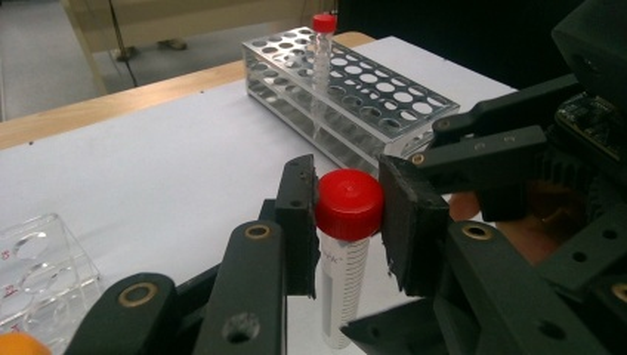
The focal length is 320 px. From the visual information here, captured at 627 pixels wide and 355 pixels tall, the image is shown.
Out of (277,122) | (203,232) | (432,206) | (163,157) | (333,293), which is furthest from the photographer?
(277,122)

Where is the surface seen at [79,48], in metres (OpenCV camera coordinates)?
(-1.573, -0.871, 2.135)

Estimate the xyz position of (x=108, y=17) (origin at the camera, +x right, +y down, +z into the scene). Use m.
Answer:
(-0.793, -0.622, 1.231)

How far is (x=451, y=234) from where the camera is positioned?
0.230 ft

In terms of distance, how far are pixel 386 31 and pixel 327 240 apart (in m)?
1.363

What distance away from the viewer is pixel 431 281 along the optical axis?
0.082 meters

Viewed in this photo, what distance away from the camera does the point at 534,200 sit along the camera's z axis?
0.444ft

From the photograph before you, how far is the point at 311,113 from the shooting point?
341 mm

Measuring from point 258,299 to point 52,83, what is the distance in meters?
2.331

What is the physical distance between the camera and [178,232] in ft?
0.897

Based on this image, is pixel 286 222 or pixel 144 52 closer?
pixel 286 222

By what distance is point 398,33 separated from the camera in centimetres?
124.4

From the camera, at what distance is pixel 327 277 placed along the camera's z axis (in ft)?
0.387

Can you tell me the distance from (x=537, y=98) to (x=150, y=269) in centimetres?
26.9

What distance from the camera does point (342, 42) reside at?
64.5 centimetres

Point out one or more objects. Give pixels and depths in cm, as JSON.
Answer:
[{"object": "red-capped tube", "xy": [345, 244], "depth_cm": 9.9}]

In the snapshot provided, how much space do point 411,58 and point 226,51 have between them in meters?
1.890

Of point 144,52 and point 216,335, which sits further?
point 144,52
